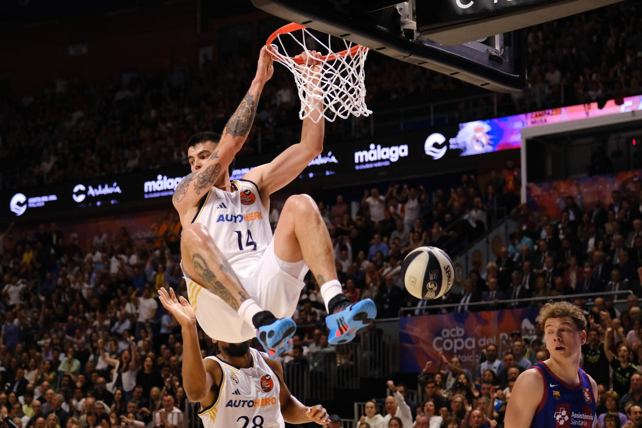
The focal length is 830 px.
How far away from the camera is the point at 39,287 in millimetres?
19750

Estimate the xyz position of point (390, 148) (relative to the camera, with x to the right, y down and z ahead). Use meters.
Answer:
(1.46, -1.37, 17.41)

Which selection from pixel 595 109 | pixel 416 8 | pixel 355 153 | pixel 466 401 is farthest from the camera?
pixel 355 153

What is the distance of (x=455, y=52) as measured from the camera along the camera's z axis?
18.1 feet

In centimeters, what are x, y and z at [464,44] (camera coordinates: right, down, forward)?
(97, -115, 561)

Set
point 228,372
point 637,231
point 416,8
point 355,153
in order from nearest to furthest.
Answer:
point 416,8 < point 228,372 < point 637,231 < point 355,153

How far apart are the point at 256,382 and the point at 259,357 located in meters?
0.29

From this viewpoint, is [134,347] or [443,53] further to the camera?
[134,347]

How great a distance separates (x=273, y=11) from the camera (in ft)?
14.6

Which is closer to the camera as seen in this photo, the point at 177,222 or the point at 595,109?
the point at 595,109

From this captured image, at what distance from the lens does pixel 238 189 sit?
5.75 meters

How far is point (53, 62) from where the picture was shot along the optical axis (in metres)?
26.0

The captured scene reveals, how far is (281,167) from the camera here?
593 cm

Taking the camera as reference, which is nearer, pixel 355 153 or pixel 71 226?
pixel 355 153

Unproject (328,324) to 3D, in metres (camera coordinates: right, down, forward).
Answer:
(0.05, 0.64, 4.77)

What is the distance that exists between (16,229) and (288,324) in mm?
21331

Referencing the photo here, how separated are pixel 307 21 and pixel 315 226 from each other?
1226 mm

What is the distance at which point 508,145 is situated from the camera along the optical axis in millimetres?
15969

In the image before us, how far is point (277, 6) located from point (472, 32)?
1.23 meters

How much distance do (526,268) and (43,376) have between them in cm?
899

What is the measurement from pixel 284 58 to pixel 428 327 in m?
8.40

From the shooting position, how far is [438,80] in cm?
1848

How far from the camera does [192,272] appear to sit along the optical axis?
524 centimetres
